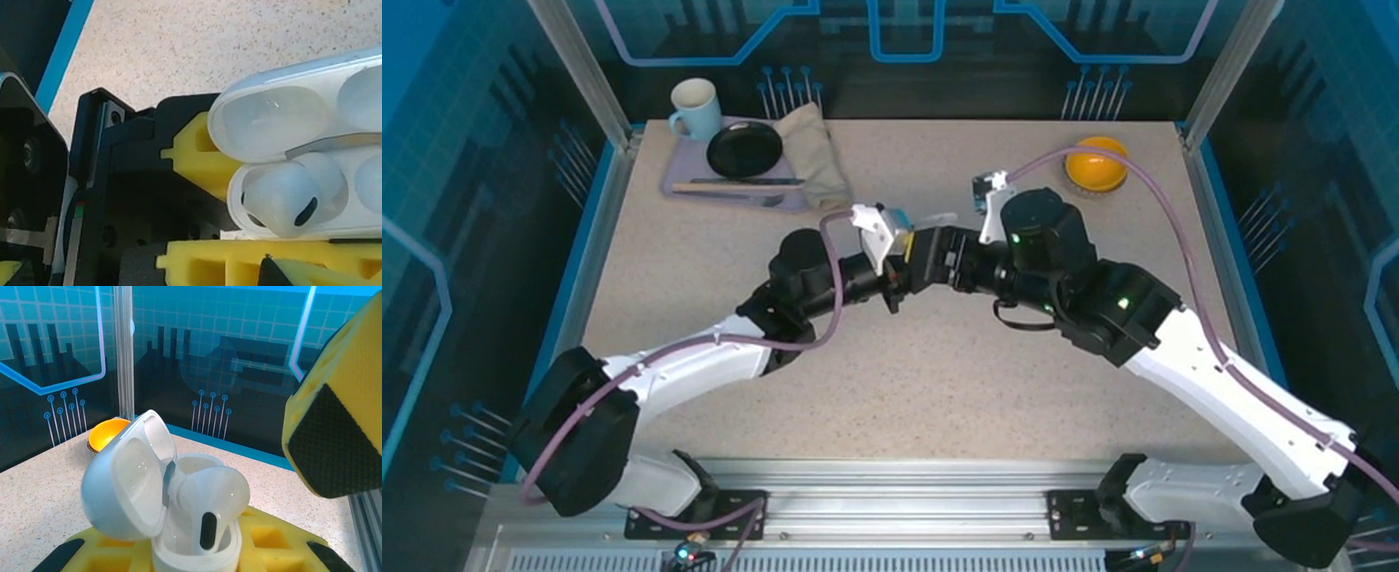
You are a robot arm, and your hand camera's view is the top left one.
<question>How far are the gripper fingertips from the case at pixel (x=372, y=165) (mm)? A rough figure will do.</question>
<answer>59 mm.</answer>
